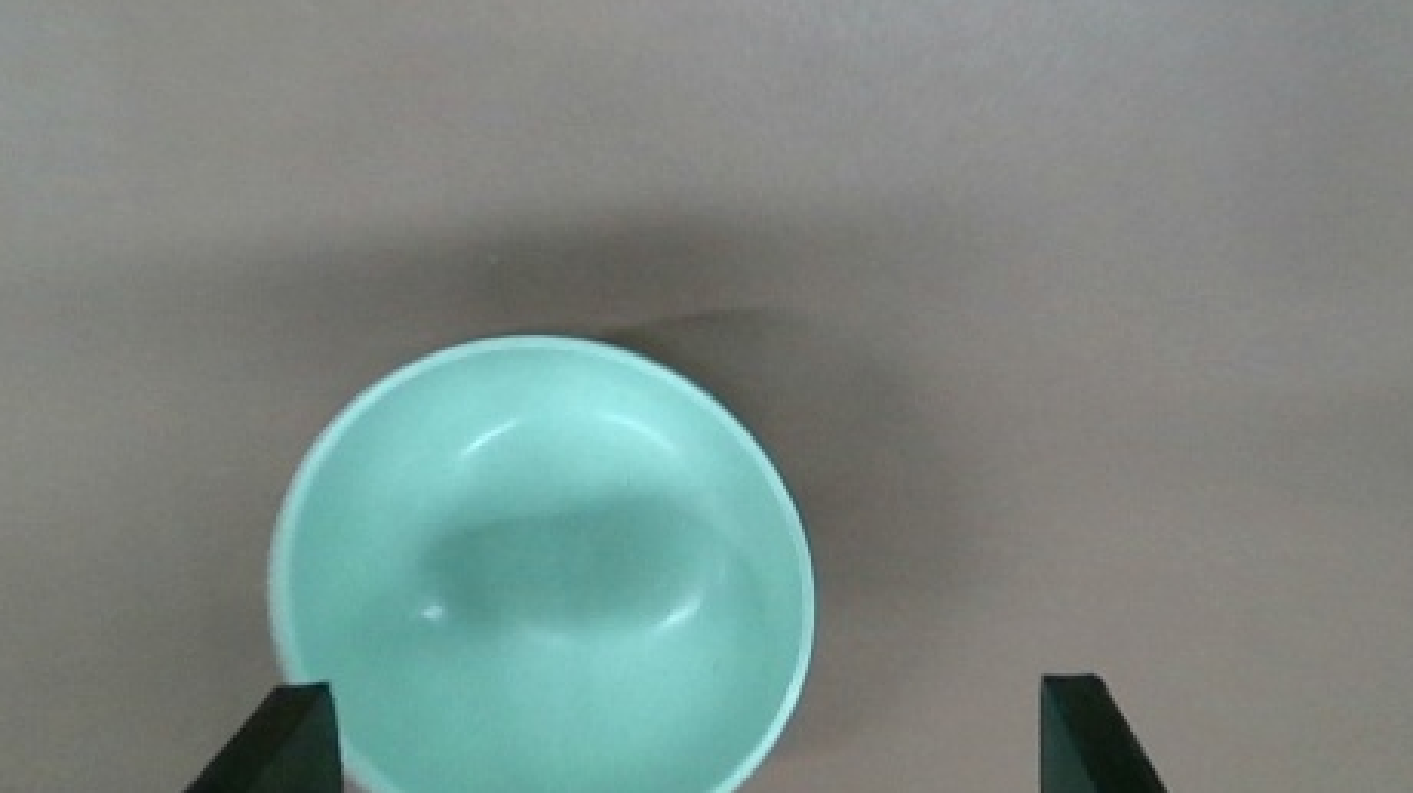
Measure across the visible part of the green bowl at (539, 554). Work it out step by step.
Physical span ≈ 13.8 cm
Opposite edges: (271, 597), (812, 597)
Span in pixels = 812 − 271 = 541 px
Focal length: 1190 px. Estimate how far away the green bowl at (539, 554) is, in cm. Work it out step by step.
Depth = focal length × physical span / span in pixels = 1190 × 13.8 / 541 = 30.4 cm
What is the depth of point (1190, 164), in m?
0.32
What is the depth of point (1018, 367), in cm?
32.9
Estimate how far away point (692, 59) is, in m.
0.32
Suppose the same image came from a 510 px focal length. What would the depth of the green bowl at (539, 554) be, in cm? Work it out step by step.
Depth = focal length × physical span / span in pixels = 510 × 13.8 / 541 = 13.0 cm
